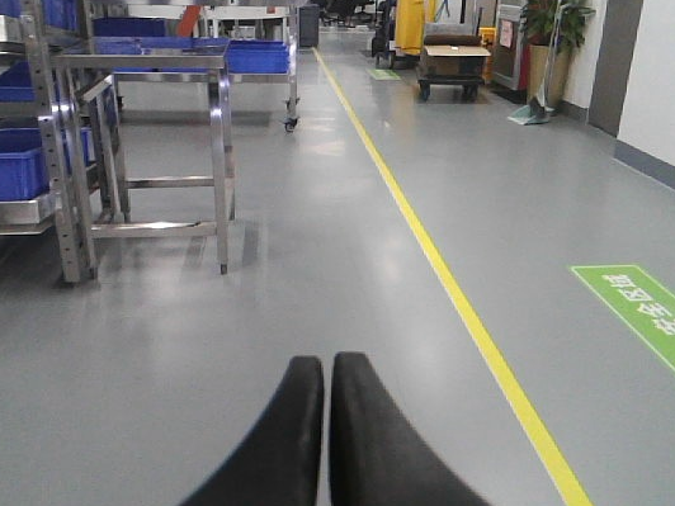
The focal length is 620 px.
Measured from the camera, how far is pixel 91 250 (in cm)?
221.8

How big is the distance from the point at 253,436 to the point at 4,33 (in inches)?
80.22

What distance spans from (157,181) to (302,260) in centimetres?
80.9

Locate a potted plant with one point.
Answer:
(566,17)

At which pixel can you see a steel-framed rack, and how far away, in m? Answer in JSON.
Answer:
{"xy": [55, 129], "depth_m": 1.965}

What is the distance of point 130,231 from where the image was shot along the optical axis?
2.220 meters

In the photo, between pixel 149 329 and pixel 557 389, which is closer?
pixel 557 389

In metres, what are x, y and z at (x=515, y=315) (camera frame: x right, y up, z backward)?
(0.586, -0.204, -2.074)

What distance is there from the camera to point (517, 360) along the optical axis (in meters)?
1.825

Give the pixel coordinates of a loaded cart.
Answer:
(453, 66)

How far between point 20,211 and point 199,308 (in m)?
0.623

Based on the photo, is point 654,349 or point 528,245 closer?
point 654,349

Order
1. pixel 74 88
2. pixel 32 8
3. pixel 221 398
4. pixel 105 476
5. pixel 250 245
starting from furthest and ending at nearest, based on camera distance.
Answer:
pixel 250 245 → pixel 74 88 → pixel 32 8 → pixel 221 398 → pixel 105 476

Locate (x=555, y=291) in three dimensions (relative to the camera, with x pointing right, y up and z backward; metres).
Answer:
(0.771, -0.135, -2.239)

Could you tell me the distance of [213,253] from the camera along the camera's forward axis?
247.6cm

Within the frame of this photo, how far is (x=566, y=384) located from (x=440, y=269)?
2.468 ft

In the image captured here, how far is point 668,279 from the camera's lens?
2348 millimetres

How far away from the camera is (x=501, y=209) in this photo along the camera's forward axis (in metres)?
3.001

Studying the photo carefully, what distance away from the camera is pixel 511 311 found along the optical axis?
6.865 ft

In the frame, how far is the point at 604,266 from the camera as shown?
95.82 inches
